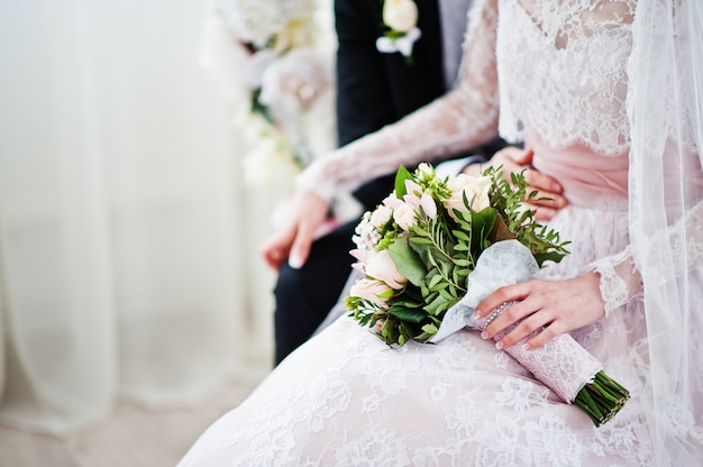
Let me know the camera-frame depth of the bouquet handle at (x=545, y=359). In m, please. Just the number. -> 1.316
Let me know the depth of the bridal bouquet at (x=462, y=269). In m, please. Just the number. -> 1.325
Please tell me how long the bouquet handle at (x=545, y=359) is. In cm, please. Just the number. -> 24.7
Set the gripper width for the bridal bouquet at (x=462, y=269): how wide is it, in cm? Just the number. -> 24.5
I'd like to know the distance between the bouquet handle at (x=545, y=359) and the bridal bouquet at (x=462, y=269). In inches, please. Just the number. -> 5.9
